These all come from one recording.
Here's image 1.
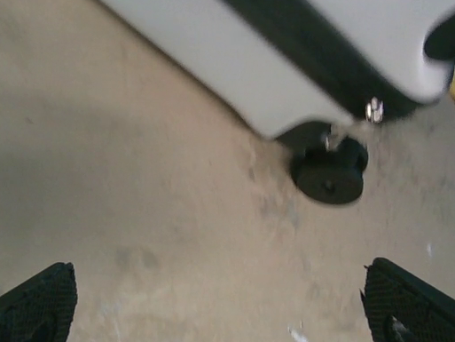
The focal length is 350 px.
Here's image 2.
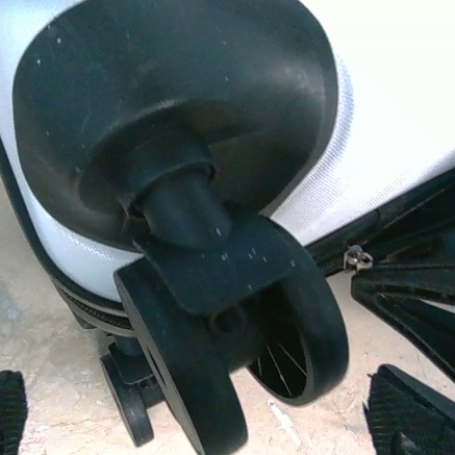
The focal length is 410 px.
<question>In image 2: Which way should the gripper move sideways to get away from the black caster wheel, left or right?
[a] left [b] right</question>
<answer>[b] right</answer>
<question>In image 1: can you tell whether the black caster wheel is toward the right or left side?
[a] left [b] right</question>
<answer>[b] right</answer>
